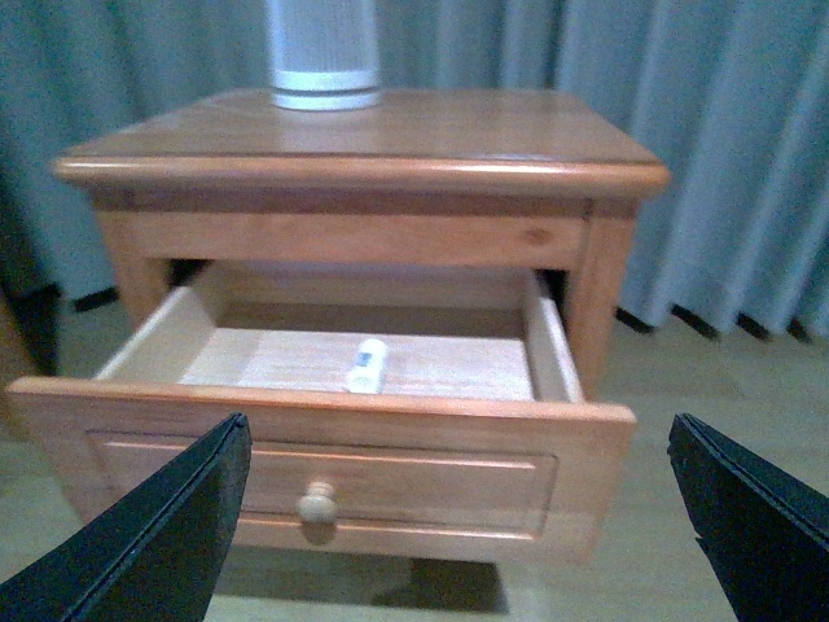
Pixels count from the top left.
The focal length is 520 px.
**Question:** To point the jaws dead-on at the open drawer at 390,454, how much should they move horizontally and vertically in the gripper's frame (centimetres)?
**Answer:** 2.3 left and 15.1 down

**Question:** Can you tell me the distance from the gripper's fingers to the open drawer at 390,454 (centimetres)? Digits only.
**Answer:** 21.1

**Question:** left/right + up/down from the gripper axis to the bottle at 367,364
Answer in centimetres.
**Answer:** 5.3 left and 20.7 down

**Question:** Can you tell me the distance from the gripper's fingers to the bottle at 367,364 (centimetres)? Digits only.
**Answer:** 38.0

